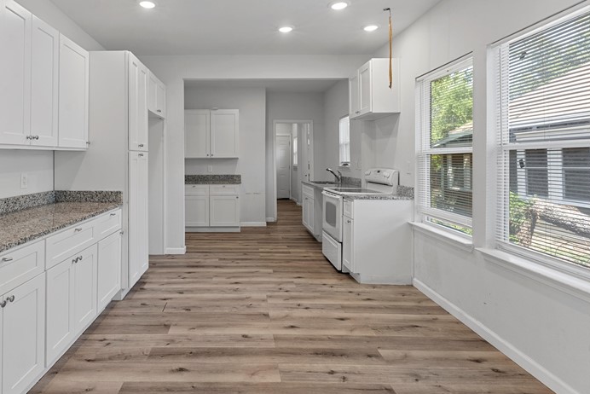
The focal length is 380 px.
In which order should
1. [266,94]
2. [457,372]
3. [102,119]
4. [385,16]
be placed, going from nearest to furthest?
1. [457,372]
2. [102,119]
3. [385,16]
4. [266,94]

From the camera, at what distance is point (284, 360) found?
2.58m

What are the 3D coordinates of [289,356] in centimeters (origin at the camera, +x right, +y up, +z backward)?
(-7, -103, -263)

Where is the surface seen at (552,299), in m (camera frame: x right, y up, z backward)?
(1.39, -0.55, -2.47)

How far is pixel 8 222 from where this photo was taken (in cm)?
209

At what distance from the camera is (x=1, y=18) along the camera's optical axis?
1.85 m

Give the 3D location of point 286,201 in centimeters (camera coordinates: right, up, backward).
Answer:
(-34, -8, -1088)

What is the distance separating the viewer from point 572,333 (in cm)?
236

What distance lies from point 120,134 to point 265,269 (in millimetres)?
2317

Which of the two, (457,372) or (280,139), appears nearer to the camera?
(457,372)

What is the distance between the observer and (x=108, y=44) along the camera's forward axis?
413 centimetres

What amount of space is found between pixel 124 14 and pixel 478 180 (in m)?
3.38

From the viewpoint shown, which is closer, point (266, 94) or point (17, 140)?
point (17, 140)

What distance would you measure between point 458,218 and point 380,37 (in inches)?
88.4

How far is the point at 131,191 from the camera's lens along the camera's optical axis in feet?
10.9

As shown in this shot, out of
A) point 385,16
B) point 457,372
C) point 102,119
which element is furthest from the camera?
point 385,16

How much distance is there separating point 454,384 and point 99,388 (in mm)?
2029

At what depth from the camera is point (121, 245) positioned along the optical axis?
10.7 feet

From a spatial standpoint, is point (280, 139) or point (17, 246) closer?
point (17, 246)

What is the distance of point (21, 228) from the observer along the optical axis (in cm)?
190

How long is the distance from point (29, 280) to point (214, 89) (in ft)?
17.7

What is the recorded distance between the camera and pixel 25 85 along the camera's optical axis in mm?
2121

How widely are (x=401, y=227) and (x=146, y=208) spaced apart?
271 cm
